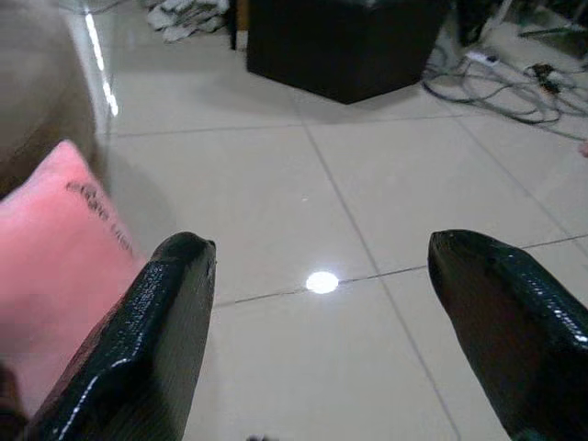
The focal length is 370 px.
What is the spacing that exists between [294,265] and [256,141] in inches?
15.46

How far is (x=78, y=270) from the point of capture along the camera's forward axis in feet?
1.351

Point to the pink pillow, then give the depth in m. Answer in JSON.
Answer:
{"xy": [55, 249], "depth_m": 0.387}

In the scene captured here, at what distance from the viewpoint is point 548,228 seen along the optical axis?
90.1cm

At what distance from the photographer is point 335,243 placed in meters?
0.811

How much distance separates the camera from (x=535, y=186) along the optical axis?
3.295ft

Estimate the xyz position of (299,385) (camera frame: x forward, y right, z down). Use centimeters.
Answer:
(60.8, 1.1, 27.3)

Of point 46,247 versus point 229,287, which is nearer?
point 46,247

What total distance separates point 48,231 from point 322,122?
83.8 centimetres

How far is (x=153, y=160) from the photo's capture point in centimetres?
90.5

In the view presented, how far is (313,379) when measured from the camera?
616 mm

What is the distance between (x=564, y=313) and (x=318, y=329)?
0.644 meters

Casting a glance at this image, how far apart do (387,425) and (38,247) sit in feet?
1.780

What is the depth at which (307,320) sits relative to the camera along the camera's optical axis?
688mm

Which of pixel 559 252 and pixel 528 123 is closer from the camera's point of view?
pixel 559 252

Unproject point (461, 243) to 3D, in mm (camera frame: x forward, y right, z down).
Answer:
(87, 40, 6)

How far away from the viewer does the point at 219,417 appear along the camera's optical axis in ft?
1.848
